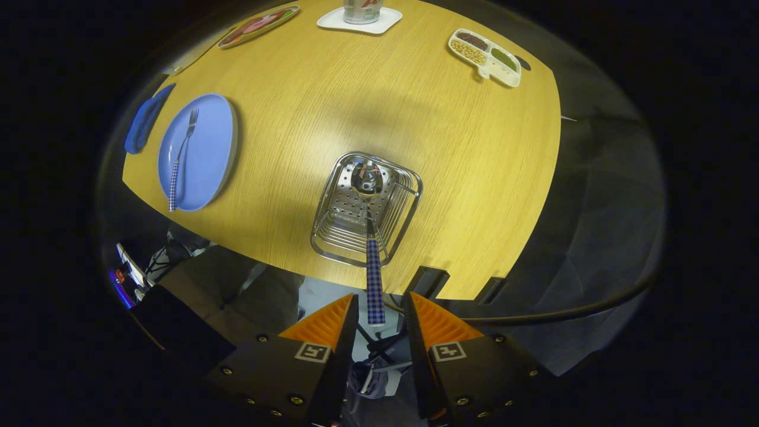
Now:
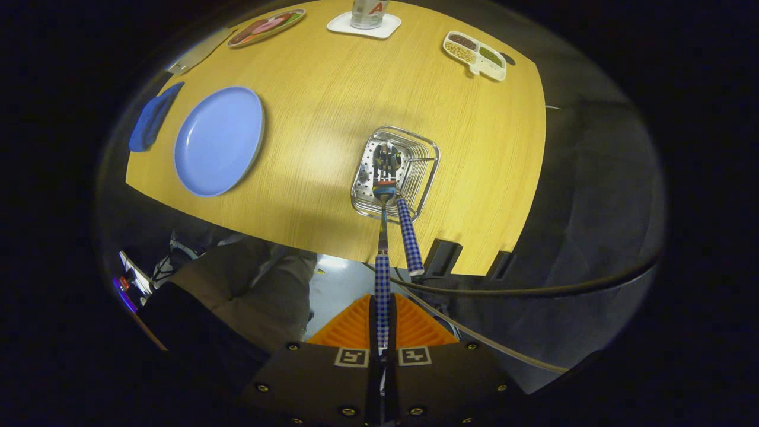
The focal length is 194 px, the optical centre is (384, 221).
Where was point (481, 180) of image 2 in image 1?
[479, 204]
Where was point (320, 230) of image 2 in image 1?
[295, 252]
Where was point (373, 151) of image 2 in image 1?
[352, 171]
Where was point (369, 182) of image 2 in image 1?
[346, 207]
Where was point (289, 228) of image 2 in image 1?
[264, 247]
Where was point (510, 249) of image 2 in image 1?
[503, 275]
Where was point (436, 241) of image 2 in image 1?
[421, 268]
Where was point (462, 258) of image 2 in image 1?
[448, 285]
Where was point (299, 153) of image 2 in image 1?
[272, 169]
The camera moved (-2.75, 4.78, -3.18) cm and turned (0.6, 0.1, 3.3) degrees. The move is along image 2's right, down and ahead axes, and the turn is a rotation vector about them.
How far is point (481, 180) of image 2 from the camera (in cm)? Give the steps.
In image 1: (479, 204)
Lens distortion: too large to triangulate
Depth by eye ~ 30.7 cm
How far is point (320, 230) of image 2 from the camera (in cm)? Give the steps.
In image 1: (295, 252)
Lens distortion: too large to triangulate
Depth by eye ~ 30.1 cm
